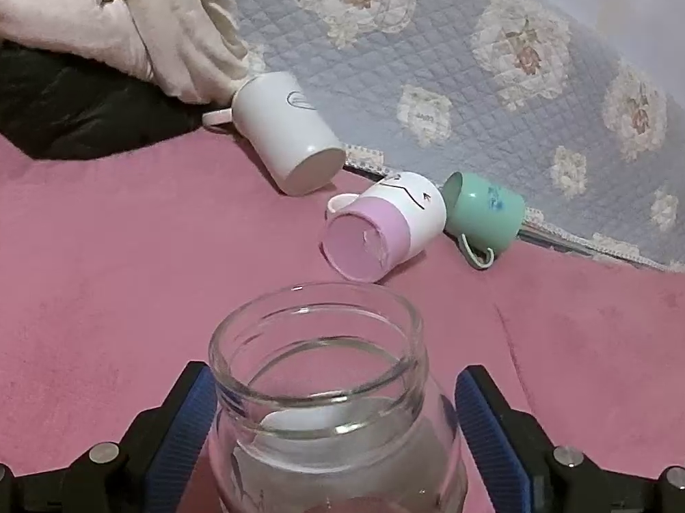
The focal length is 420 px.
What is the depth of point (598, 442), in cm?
29.5
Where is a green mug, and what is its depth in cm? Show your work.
Pixel: (485, 216)
Edge pixels: (460, 252), (492, 183)
Size in the image = √((492 - 460)² + (252 - 183)²) = 76 px
Real size ≈ 9.3 cm
Depth = focal length · real size / size in the image = 420 · 9.3 / 76 = 51.4 cm
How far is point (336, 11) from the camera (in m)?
0.543
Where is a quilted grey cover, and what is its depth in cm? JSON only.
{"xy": [435, 65], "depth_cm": 58.1}
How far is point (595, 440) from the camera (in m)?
0.296
